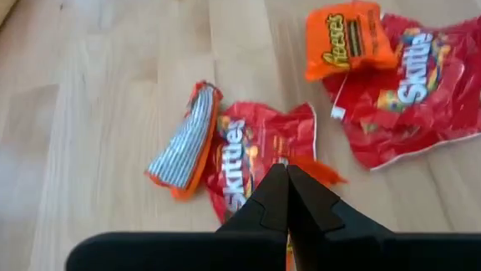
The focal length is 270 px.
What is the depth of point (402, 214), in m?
0.150
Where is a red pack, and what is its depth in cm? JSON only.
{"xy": [423, 94], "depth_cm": 14.7}
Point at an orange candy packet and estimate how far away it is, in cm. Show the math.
Pixel: (349, 46)
Edge pixels: (306, 45), (384, 32)
Apparent size = sqrt((384 - 306)^2 + (45 - 32)^2) = 79 px
Physical size: about 4.9 cm
Depth = focal length * physical size / apparent size = 270 * 4.9 / 79 = 16.7 cm
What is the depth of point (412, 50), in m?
0.159
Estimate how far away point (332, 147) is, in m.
0.172
